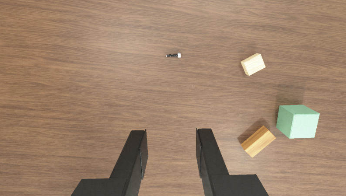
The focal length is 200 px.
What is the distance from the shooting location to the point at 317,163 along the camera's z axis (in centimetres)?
49.3

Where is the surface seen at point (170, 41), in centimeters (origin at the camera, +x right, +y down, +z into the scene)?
(-0.4, -11.1, 38.7)

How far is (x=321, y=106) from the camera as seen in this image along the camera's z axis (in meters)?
0.444

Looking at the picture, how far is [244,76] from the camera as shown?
1.359 ft

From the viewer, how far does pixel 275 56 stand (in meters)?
0.404

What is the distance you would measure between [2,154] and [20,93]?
0.157 metres

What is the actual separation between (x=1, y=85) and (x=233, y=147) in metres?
0.511

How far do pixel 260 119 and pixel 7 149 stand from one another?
57.0cm

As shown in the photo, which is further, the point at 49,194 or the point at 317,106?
the point at 49,194

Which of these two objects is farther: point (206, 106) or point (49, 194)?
point (49, 194)

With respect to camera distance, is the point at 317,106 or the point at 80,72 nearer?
the point at 80,72

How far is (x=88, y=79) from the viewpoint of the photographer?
40.4cm

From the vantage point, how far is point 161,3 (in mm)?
365

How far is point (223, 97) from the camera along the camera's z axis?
427 millimetres

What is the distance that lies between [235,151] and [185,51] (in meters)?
0.266

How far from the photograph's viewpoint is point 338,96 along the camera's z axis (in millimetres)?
437

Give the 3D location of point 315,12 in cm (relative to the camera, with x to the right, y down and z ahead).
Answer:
(28.0, -16.8, 37.9)
